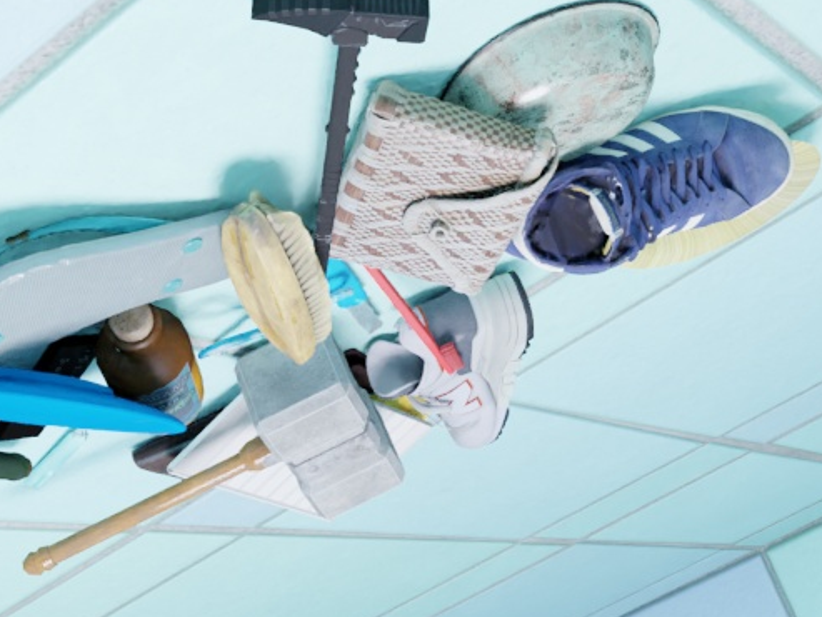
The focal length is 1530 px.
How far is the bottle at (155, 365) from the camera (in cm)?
109.9
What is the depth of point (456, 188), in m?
0.988
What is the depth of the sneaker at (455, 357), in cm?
133.1
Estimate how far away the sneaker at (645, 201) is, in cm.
107.2
